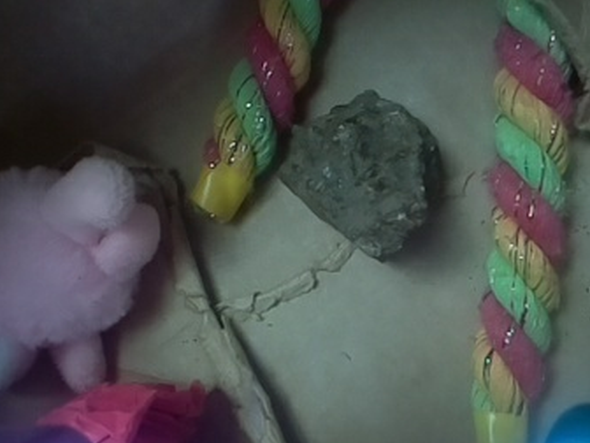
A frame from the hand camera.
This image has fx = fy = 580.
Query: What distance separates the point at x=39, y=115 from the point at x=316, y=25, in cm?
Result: Approximately 7.9 cm
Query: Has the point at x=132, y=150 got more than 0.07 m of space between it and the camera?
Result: Yep
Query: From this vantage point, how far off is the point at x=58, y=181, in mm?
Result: Approximately 127 mm
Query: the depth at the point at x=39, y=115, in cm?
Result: Approximately 15.9 cm
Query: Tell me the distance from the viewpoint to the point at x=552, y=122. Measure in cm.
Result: Approximately 12.9 cm
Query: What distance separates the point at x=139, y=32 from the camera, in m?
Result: Approximately 0.155 m
